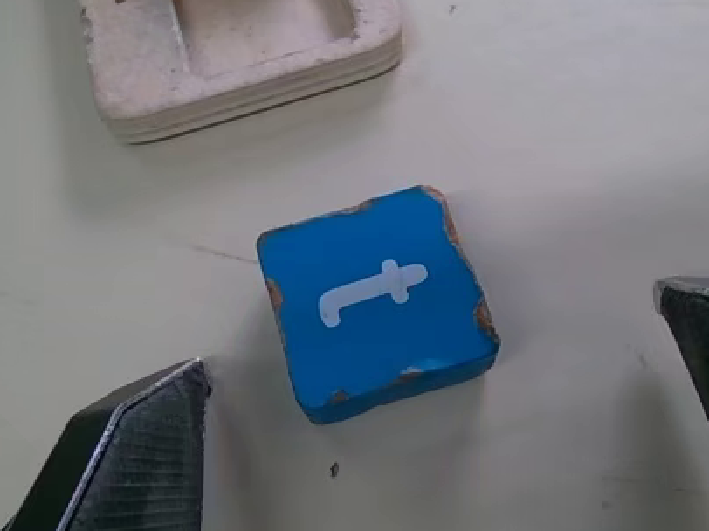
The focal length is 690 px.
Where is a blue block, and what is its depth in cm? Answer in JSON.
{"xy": [376, 297], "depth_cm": 10.7}
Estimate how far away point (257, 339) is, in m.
0.12
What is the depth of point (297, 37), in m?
0.14
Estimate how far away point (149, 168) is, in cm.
12.8
